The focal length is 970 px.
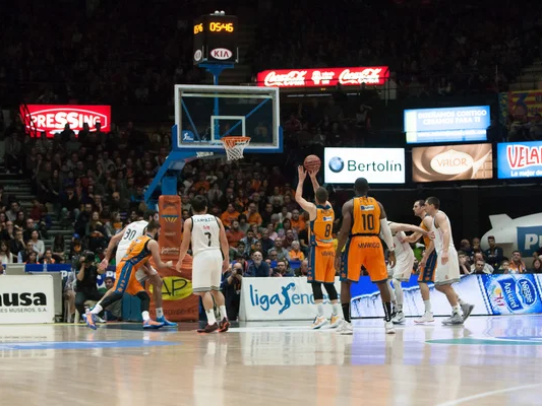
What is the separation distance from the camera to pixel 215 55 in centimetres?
1870

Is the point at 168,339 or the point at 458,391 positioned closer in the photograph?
the point at 458,391

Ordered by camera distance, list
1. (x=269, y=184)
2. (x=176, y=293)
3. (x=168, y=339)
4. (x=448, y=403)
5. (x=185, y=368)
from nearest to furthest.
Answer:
(x=448, y=403) → (x=185, y=368) → (x=168, y=339) → (x=176, y=293) → (x=269, y=184)

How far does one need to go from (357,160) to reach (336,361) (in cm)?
2468

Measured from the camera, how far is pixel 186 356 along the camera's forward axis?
9.54 meters

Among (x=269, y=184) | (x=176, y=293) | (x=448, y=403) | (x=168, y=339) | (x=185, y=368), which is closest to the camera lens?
(x=448, y=403)

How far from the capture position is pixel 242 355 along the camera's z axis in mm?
9604

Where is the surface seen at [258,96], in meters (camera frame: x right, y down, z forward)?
(-0.25, -2.16, 19.71)

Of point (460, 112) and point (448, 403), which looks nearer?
point (448, 403)

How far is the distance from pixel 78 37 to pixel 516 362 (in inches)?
1185

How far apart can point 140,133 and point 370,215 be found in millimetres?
18975

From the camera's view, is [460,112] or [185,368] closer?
[185,368]

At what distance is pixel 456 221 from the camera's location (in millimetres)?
33887

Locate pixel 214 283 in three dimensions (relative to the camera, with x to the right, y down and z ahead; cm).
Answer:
(-81, 115, 1382)

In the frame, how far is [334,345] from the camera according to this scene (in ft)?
35.8

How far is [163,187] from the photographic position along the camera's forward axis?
64.2 feet

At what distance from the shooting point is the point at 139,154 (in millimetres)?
29986

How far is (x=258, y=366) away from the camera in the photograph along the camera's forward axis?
331 inches

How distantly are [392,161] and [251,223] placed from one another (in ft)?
32.0

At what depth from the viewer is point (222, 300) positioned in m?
14.0

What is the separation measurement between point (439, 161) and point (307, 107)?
5048 millimetres

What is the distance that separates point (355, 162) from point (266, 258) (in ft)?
38.2

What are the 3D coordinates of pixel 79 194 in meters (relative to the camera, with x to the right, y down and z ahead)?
(-5.13, -0.23, 26.03)
